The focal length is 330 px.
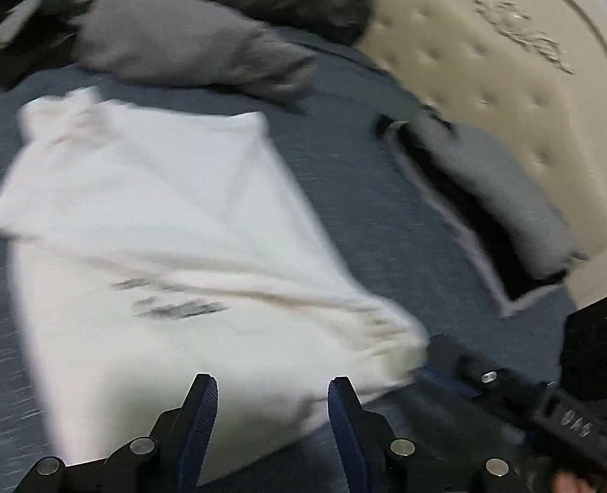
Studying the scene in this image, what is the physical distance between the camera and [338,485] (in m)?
0.179

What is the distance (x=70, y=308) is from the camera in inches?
5.96

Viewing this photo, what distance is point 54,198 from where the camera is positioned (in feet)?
0.599

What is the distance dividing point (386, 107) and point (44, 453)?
2.551 ft

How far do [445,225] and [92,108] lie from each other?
18.50 inches

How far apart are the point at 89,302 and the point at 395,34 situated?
3.269ft

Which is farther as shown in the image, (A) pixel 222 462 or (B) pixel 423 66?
(B) pixel 423 66

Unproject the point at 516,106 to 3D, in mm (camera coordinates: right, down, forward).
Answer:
(504, -347, 609)

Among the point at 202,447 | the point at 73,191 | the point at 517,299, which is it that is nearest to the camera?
the point at 202,447

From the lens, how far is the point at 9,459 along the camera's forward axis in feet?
0.320

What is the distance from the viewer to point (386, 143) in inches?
20.98

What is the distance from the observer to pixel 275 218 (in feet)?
0.923

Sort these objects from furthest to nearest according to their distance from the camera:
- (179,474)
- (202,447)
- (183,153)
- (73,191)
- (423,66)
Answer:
1. (423,66)
2. (183,153)
3. (73,191)
4. (202,447)
5. (179,474)

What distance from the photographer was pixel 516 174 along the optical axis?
17.89 inches

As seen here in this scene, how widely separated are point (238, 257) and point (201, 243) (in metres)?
0.026

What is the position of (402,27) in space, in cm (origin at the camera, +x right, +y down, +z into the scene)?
(29.4, -63.2, 76.2)

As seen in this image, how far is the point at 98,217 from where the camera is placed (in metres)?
0.187

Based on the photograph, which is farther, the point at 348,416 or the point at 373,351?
the point at 373,351

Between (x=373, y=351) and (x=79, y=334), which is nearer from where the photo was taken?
(x=79, y=334)

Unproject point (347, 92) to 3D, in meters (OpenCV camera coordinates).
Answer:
(0.098, -0.327, 0.643)

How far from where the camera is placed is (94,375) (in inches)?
5.35

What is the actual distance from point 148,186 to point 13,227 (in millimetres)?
106

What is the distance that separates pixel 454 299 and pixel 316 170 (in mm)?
226
